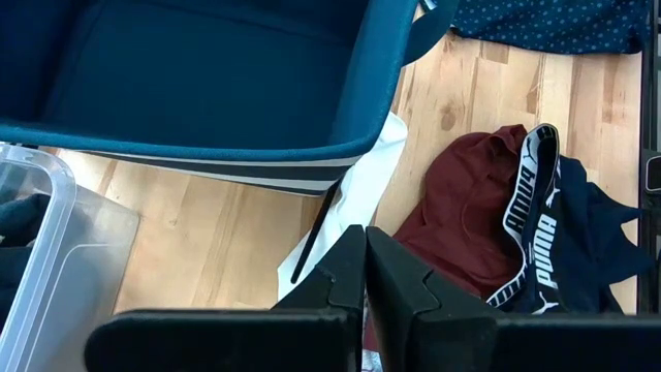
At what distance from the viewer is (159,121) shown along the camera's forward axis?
383 mm

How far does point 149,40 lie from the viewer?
0.404 meters

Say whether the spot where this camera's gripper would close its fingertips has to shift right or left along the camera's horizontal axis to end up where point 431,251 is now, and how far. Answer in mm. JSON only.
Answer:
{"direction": "right", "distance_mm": 87}

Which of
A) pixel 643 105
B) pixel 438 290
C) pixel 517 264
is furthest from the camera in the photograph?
pixel 643 105

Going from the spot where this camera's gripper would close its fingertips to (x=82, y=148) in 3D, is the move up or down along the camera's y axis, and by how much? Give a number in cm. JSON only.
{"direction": "up", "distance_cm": 3.7}

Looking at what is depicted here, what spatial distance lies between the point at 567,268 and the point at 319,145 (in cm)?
30.3

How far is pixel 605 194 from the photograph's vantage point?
40.7 cm

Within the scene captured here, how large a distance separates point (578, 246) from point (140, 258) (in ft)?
1.599

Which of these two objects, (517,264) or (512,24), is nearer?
(517,264)

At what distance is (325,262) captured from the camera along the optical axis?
0.078m

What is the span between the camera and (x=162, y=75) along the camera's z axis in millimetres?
395

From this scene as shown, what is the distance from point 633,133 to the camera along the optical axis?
1.442 feet

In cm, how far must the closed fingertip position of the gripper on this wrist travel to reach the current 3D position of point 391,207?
29.8

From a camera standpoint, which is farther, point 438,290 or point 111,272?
point 111,272

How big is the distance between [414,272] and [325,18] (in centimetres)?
40.2

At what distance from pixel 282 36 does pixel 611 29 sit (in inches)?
17.68

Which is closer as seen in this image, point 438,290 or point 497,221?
point 438,290

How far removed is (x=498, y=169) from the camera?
39.7 cm

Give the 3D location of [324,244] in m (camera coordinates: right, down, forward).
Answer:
(-0.009, 0.060, 0.363)

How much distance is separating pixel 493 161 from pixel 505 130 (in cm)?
4.0

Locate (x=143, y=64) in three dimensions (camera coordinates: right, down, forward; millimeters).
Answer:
(-227, -149, 396)

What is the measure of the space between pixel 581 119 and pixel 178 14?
541 millimetres

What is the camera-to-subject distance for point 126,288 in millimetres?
364

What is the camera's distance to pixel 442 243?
336 mm

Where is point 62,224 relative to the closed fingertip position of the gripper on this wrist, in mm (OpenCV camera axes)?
(-203, 6, 126)

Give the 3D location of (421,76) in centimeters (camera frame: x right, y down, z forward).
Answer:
(11.7, -14.8, 44.1)

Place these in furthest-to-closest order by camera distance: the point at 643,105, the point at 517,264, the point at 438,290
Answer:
the point at 643,105 → the point at 517,264 → the point at 438,290
